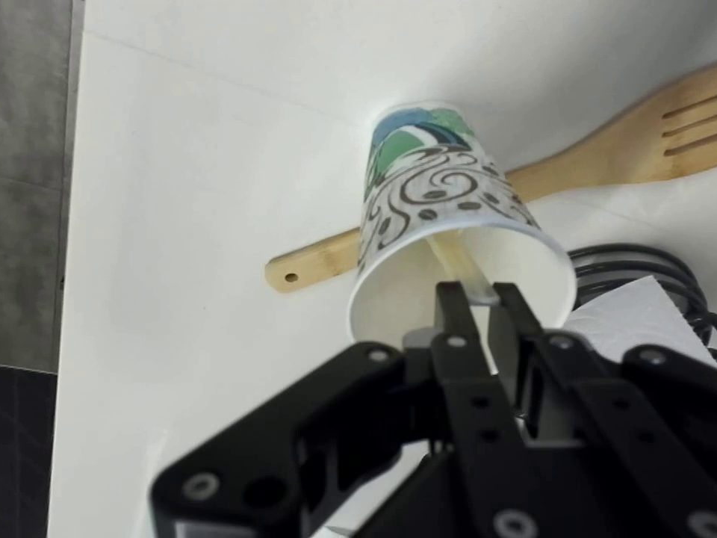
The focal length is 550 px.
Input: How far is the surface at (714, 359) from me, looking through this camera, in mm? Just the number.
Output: 320
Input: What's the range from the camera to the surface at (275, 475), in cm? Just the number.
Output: 8.7
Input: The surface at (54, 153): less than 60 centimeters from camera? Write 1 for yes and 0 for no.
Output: 0
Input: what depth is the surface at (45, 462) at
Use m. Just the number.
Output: 2.084
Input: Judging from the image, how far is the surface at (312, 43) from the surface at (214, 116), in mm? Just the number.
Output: 59
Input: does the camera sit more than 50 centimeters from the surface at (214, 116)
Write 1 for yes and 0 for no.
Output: 0
